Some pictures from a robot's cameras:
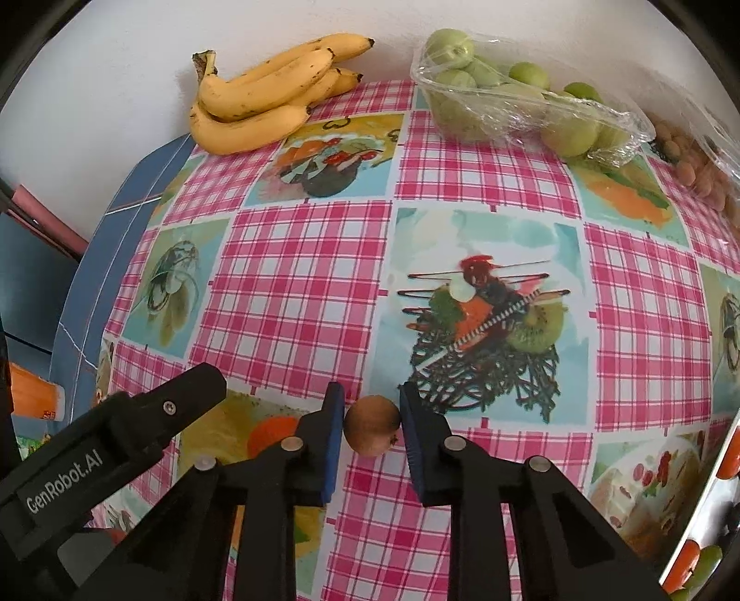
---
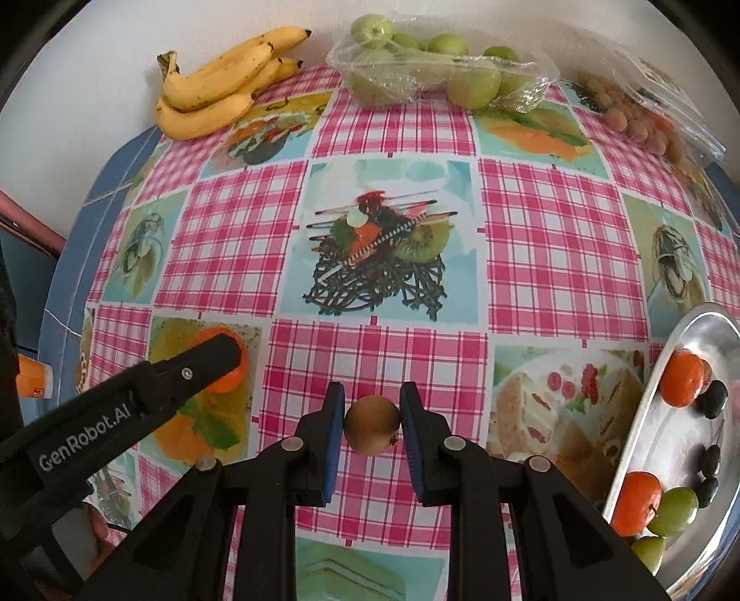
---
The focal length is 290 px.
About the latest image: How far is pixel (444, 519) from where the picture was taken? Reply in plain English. Pixel (444, 519) sits about 12.0 centimetres away.
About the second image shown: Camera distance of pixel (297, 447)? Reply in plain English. I'd say 7.6 centimetres.
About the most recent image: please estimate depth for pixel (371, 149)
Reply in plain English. Close to 18.3 centimetres.
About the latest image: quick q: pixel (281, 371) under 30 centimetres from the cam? yep
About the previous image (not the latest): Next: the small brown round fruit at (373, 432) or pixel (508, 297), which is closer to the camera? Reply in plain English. The small brown round fruit at (373, 432) is in front.
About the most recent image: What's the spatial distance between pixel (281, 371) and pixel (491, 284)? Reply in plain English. approx 12.9 centimetres
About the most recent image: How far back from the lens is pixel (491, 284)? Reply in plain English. Pixel (491, 284) sits about 14.7 centimetres away.
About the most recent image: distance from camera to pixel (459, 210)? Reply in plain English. Roughly 16.1 centimetres from the viewpoint.
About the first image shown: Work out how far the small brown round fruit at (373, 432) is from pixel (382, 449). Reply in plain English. About 1.0 centimetres.
